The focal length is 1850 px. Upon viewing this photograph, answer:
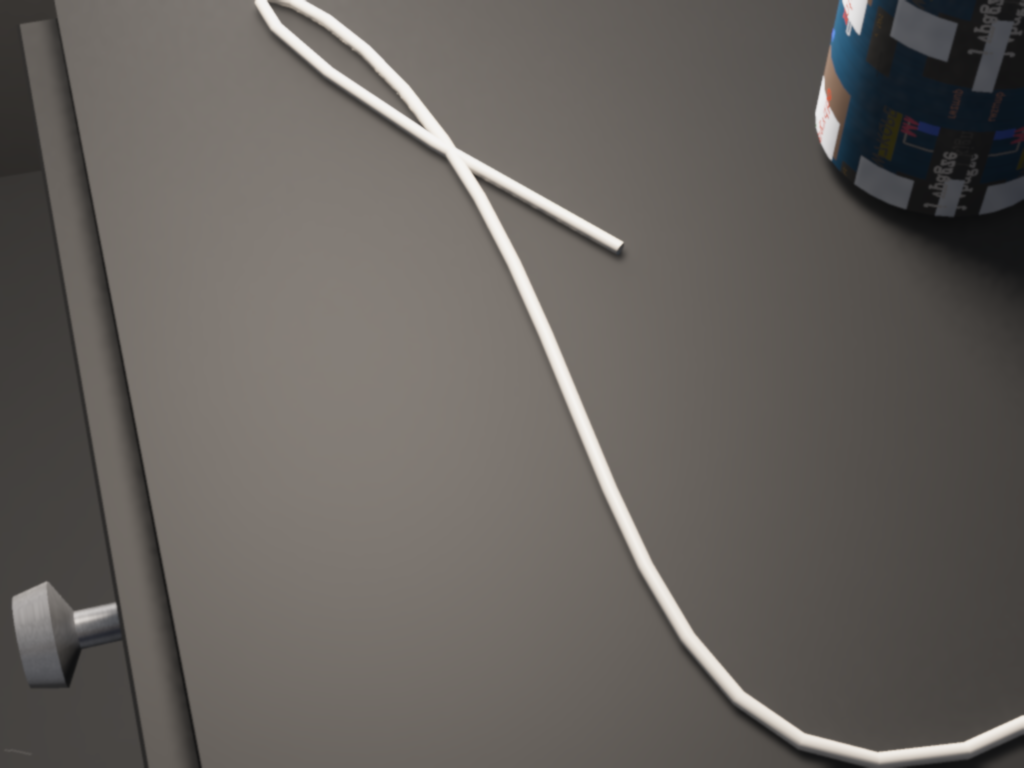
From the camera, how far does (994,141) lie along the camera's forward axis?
437 mm

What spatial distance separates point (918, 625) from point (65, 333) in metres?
0.870

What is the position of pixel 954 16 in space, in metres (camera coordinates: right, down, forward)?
(0.098, -0.081, 0.409)

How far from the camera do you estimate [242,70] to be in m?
0.492

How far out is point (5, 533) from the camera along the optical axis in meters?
1.083

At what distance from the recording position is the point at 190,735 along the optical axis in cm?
38.9

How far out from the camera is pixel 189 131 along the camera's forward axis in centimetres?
47.7

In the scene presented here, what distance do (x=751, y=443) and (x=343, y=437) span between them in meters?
0.093

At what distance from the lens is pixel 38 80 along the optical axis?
50.9 centimetres

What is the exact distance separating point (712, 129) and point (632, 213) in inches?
1.47

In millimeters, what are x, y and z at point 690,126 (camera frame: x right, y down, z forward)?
(47, -67, 482)

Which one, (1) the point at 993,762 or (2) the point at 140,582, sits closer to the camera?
(1) the point at 993,762

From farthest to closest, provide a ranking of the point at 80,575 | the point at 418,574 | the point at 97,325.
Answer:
the point at 80,575
the point at 97,325
the point at 418,574

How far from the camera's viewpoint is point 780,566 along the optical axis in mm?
401

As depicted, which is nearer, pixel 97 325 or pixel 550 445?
pixel 550 445

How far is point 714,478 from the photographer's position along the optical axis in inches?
16.32

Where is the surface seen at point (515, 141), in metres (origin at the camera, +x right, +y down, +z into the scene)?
(0.001, -0.063, 0.478)

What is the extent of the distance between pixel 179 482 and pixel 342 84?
0.421ft

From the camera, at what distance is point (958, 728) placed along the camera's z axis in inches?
14.88

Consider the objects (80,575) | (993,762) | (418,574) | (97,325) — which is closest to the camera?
(993,762)

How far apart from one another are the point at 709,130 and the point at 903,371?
3.49 inches

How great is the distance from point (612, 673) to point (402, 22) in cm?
20.6
